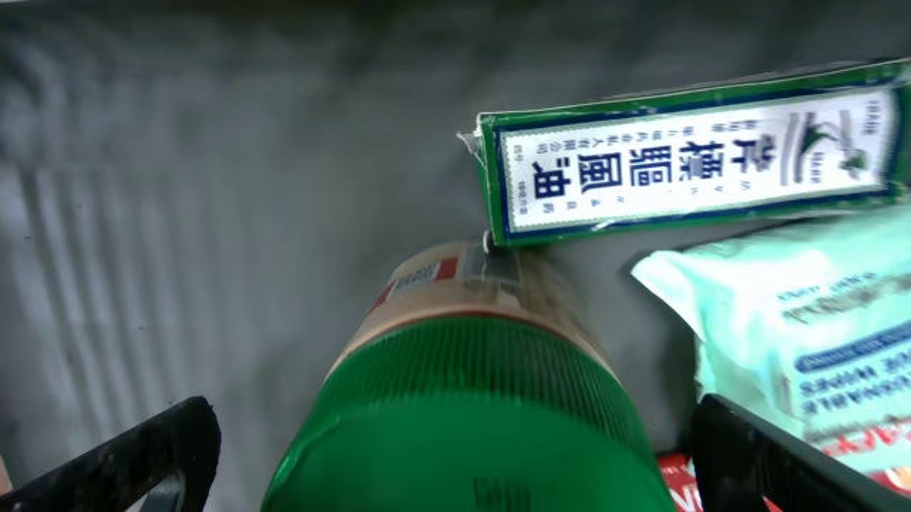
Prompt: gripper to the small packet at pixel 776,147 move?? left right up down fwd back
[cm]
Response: To get to the small packet at pixel 776,147: 7.3 cm to the right, 4.9 cm up and 3.4 cm forward.

